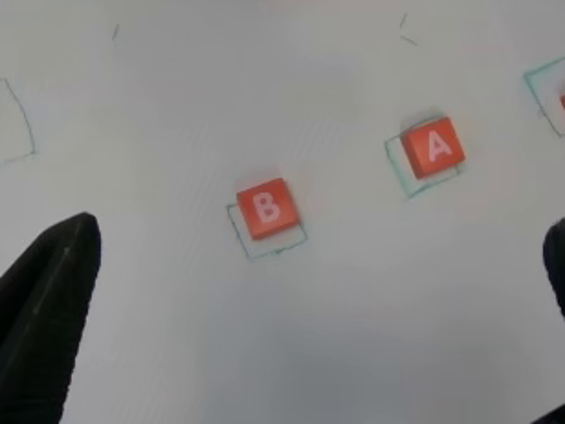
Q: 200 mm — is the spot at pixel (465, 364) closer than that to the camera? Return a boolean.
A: false
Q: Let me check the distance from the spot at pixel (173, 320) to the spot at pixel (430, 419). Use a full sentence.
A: As the crow flies, the spot at pixel (173, 320) to the spot at pixel (430, 419) is 174 mm.
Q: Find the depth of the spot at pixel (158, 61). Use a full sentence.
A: The spot at pixel (158, 61) has a depth from the camera of 378 mm.
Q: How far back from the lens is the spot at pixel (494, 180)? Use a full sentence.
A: The photo places the spot at pixel (494, 180) at a depth of 393 mm.
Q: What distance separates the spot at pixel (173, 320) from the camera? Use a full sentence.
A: The spot at pixel (173, 320) is at a depth of 361 mm.
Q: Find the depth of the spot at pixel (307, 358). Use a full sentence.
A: From where the picture was taken, the spot at pixel (307, 358) is about 367 mm away.
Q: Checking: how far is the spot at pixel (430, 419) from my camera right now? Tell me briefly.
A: The depth of the spot at pixel (430, 419) is 370 mm.
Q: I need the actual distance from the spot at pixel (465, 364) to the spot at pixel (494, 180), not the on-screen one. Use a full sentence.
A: The spot at pixel (465, 364) and the spot at pixel (494, 180) sit about 121 mm from each other.
